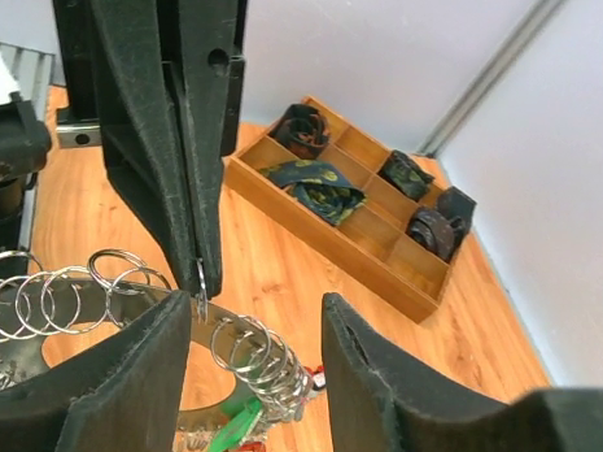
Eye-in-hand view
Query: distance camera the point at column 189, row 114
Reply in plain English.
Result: Relative to the camera, the point at column 189, row 114 sits at a depth of 0.173 meters.
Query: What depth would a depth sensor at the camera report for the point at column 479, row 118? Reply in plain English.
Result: By my estimate, the point at column 479, row 118 is 0.977 meters from the camera.
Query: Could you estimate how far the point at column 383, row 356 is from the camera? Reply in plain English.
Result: In camera coordinates, the point at column 383, row 356 has a depth of 0.095 meters.
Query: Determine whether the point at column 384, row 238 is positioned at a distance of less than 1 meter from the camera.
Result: Yes.
